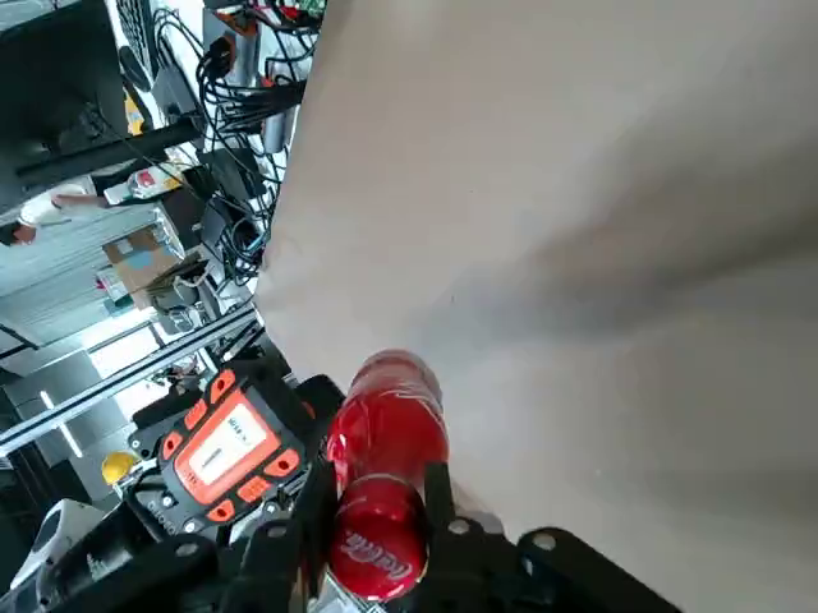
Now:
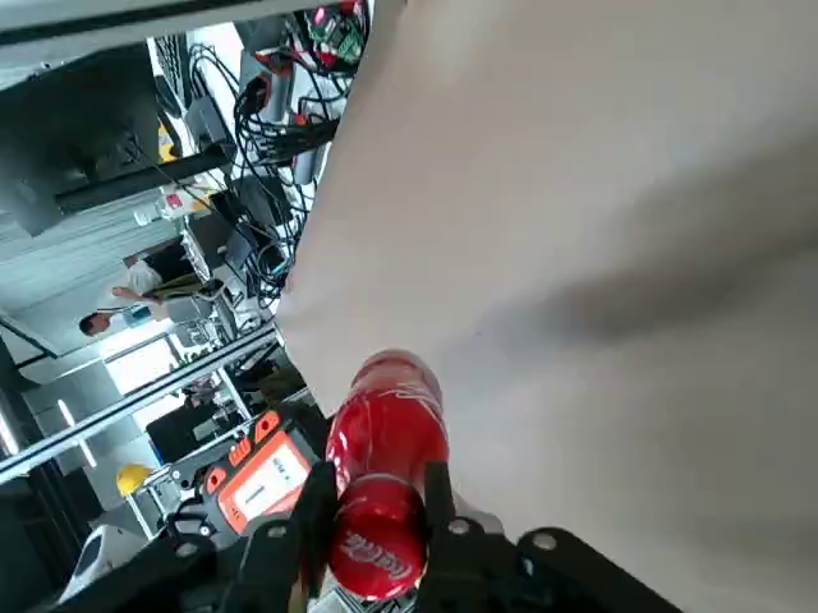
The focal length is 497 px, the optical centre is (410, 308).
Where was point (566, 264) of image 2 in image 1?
[542, 220]
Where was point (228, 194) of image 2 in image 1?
[200, 169]
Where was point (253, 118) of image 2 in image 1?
[219, 81]
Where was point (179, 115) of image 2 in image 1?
[148, 88]
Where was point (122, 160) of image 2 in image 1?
[87, 134]
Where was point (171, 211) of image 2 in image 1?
[144, 189]
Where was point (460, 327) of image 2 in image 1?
[437, 295]
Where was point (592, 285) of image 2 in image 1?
[568, 240]
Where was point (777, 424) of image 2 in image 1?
[757, 376]
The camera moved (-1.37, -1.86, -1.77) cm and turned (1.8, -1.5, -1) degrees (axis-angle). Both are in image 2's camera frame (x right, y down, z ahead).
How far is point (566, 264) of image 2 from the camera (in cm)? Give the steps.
In image 1: (542, 220)
Lens distortion: small
With the camera's turn undone = (542, 220) rotated by (-1.8, 1.5, 1) degrees = (557, 238)
Disparity in y = 238 - 264 = -26 px
Pixels from centre = 238 - 308 = -70 px
Depth = (focal length * move down - pixels from centre * move ahead) / disparity = (497 * (-1.86) - (-70) * (-1.77)) / (-26) = (-924.42 - 123.9) / (-26) = -1048.32 / (-26) = 40.3 cm
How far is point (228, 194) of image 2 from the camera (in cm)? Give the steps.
In image 1: (200, 169)
Lens distortion: small
With the camera's turn undone = (200, 169) rotated by (-1.8, 1.5, 1) degrees = (219, 184)
Disparity in y = 184 - 194 = -10 px
Pixels from centre = 184 - 308 = -124 px
Depth = (focal length * move down - pixels from centre * move ahead) / disparity = (497 * (-1.86) - (-124) * (-1.77)) / (-10) = (-924.42 - 219.48) / (-10) = -1143.9 / (-10) = 114.4 cm
